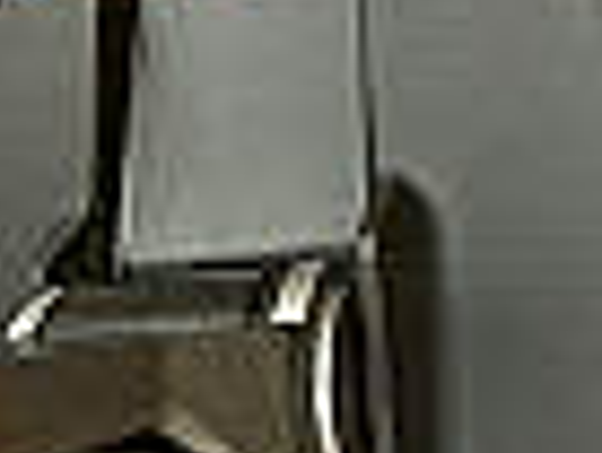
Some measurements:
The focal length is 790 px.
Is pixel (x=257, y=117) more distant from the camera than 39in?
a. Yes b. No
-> b. No
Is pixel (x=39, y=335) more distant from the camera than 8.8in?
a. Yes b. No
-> a. Yes
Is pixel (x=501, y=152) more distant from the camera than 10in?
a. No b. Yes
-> b. Yes
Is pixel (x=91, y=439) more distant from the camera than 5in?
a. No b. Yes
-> b. Yes
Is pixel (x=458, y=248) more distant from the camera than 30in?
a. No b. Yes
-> a. No
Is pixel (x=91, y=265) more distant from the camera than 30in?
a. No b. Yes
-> a. No
